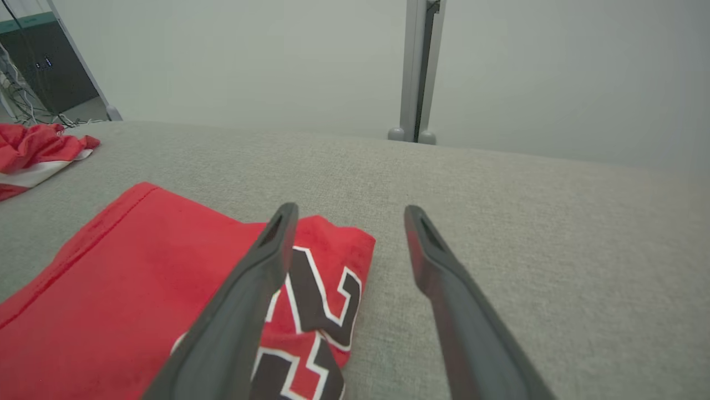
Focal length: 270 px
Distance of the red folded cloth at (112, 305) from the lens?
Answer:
14.0 cm
